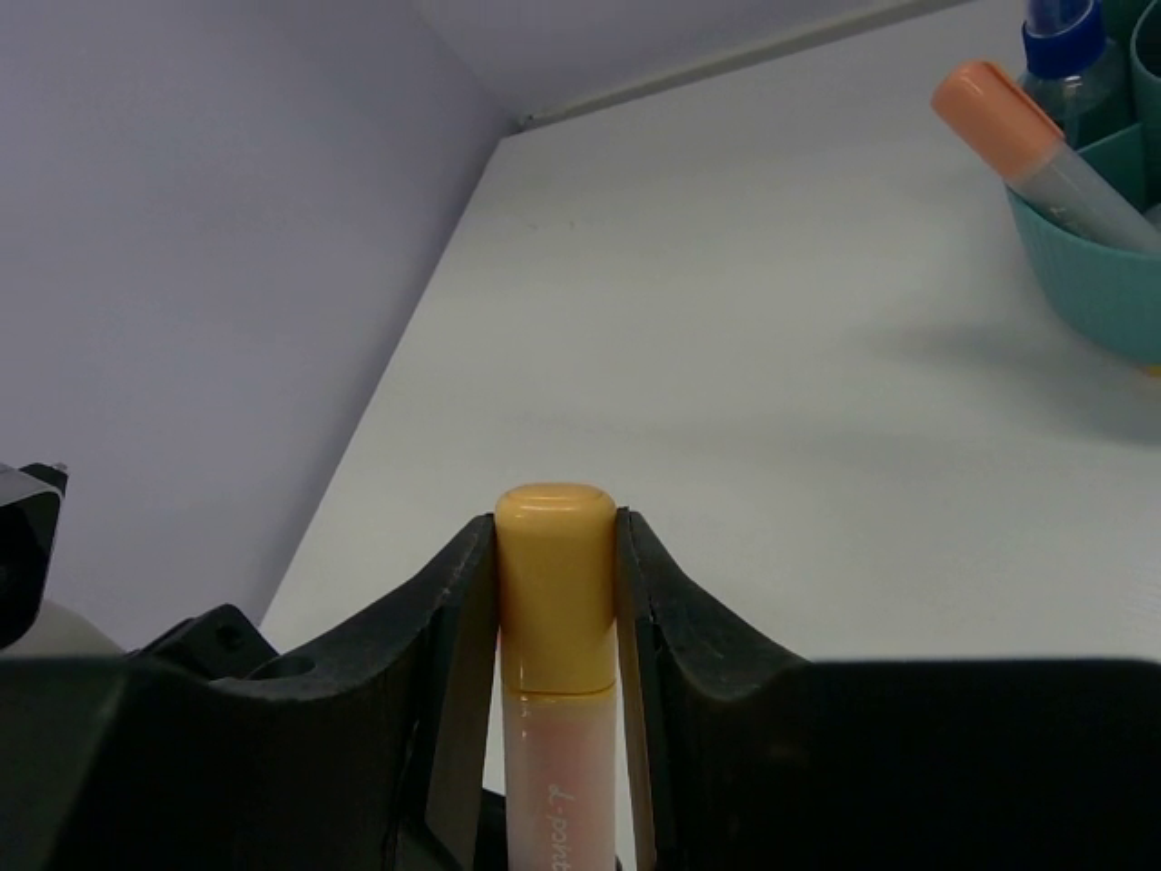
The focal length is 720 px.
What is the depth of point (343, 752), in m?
0.05
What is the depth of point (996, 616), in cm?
28.7
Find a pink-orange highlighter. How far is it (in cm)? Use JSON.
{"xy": [554, 527], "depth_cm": 13.5}
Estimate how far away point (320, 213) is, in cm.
66.1
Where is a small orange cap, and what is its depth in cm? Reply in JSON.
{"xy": [982, 104], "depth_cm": 24.8}
